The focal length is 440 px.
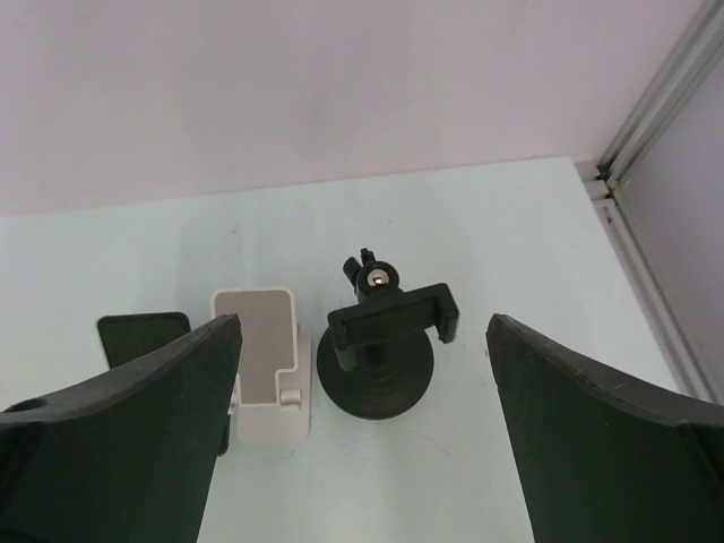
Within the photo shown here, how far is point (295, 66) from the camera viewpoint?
39.1 centimetres

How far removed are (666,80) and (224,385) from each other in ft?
1.729

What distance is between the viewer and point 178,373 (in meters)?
0.101

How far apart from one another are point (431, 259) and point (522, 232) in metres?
0.111

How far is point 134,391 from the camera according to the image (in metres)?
0.084

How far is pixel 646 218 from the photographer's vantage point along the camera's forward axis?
0.535 metres

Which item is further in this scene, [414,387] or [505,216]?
[505,216]

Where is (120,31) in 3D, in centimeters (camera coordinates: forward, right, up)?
(34.2, -19.3, 19.1)

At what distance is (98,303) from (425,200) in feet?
1.229

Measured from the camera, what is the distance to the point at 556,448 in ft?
0.321

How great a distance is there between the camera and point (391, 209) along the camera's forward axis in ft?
1.689

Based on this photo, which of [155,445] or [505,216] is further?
[505,216]

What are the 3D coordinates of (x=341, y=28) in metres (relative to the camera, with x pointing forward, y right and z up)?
(0.366, -0.022, 0.205)

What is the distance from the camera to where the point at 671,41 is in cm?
42.4

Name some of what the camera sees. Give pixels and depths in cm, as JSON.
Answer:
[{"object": "black stand", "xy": [377, 368], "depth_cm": 40.6}, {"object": "white stand", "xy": [270, 362], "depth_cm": 34.2}, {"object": "black clamp holder", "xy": [390, 320], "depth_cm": 25.6}]

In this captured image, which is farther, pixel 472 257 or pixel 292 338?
pixel 472 257

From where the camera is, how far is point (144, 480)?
3.41 inches

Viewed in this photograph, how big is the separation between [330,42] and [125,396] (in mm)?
369
